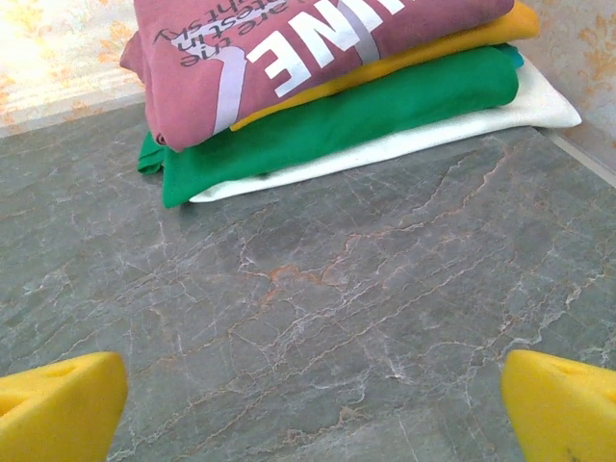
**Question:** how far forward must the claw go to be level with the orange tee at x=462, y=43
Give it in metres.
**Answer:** 0.222 metres

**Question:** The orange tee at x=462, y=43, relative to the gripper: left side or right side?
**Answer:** Right

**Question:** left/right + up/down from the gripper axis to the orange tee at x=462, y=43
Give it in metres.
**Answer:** Right: 0.104 metres, up: 0.074 metres

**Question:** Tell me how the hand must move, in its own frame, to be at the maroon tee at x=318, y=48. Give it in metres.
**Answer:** Right: 0.003 metres, up: 0.071 metres, forward: 0.169 metres

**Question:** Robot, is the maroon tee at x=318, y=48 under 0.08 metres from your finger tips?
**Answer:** No

